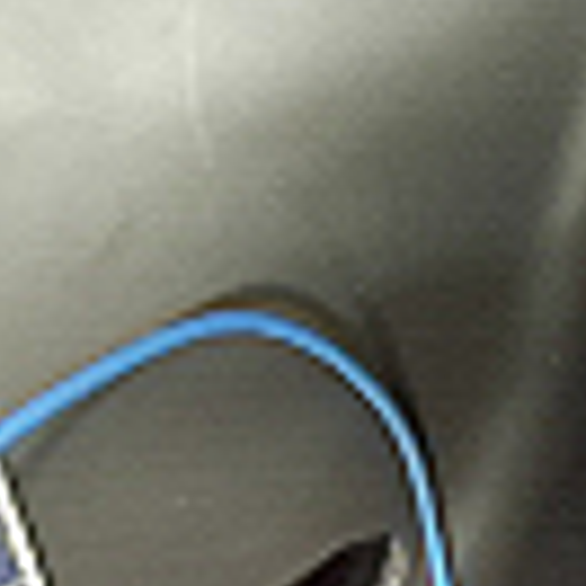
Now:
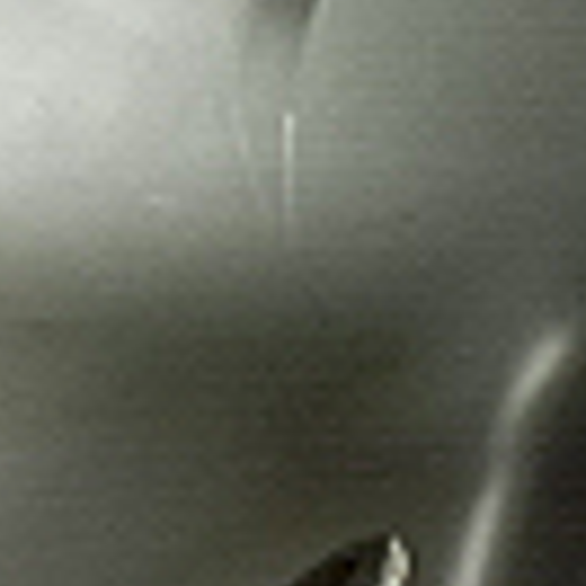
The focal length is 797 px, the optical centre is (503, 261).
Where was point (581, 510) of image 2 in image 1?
out of view
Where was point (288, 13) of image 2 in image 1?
out of view
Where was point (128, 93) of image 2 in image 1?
out of view
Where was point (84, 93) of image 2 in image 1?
out of view
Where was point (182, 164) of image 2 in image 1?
out of view
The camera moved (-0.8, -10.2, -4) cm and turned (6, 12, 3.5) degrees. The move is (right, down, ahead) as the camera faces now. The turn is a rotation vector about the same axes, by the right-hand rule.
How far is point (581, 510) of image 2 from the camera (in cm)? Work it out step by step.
In image 1: out of view, so can't triangulate
Depth by eye ≈ 21.8 cm
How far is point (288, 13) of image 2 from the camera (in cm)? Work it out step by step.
In image 1: out of view, so can't triangulate
Depth by eye ≈ 19.5 cm
